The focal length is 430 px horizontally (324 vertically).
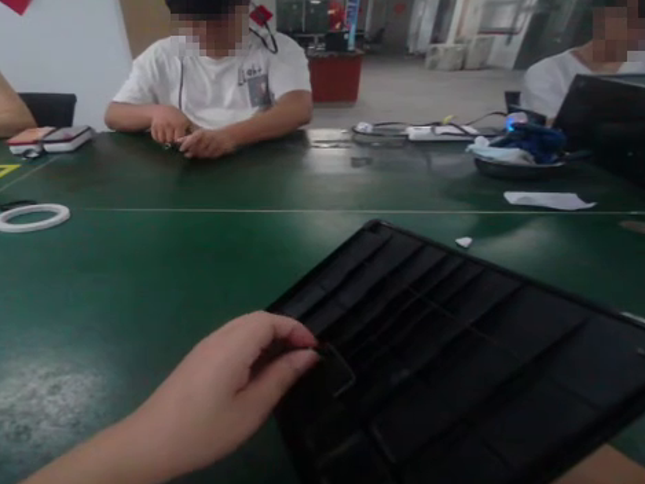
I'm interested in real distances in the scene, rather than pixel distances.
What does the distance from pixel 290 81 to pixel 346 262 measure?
103.1 cm

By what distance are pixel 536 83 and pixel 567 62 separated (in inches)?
3.95

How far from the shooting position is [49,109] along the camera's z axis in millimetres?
1336

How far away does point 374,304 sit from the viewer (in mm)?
279

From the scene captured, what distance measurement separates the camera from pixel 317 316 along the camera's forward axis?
0.31 m

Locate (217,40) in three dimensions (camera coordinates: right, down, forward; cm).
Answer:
(-27.2, -69.0, 107.8)

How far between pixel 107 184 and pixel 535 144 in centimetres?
78.8

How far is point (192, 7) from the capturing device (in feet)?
3.21

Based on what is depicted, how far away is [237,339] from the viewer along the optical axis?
8.83 inches

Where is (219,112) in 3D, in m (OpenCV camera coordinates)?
(-0.297, -0.495, 1.201)

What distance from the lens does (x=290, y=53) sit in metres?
1.19

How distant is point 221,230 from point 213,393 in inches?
18.75

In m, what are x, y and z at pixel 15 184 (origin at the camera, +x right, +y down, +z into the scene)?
(-0.590, -0.149, 0.738)

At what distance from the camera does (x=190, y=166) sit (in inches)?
36.73

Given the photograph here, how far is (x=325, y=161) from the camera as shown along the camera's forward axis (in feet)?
3.20

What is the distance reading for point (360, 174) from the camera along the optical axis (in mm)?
905
